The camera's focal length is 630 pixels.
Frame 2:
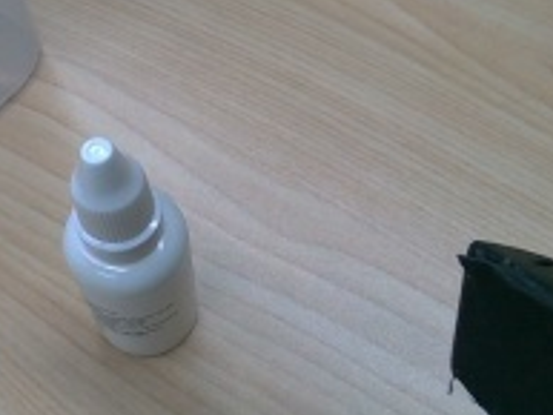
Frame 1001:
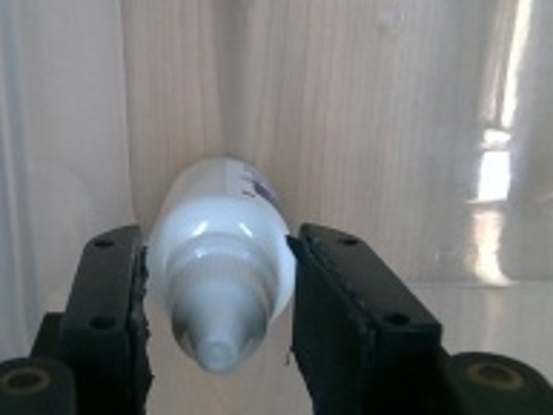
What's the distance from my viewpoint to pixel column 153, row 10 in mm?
161 mm
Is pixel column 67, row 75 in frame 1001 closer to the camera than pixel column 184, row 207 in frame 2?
yes
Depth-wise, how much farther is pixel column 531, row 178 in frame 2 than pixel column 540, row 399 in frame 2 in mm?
138 mm
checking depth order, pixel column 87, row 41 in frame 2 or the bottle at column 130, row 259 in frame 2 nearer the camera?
the bottle at column 130, row 259 in frame 2
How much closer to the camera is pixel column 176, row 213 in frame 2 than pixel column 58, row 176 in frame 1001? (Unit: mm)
23 mm
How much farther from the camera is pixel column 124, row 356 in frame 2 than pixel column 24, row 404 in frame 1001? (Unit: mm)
120 mm
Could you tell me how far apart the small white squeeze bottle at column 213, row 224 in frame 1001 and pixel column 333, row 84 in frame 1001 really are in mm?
80 mm
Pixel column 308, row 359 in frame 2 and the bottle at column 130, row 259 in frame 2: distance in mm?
72 mm
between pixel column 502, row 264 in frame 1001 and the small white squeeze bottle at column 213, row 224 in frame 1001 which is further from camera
pixel column 502, row 264 in frame 1001
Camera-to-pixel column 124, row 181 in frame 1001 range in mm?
171 mm
